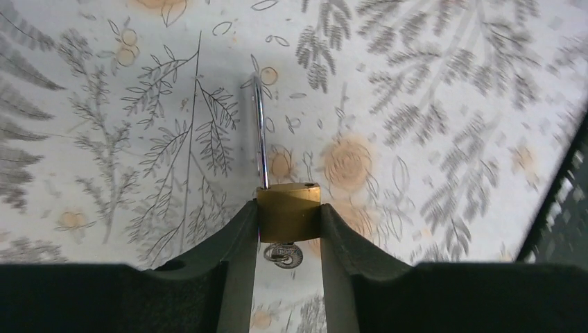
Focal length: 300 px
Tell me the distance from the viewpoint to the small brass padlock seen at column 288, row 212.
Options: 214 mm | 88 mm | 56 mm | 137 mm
137 mm
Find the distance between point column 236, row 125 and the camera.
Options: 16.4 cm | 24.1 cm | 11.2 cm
16.4 cm
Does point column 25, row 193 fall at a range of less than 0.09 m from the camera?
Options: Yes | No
No
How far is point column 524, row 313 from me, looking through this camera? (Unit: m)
0.030 m
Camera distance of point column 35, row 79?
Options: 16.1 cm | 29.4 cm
16.1 cm
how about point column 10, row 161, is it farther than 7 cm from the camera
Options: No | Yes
Yes
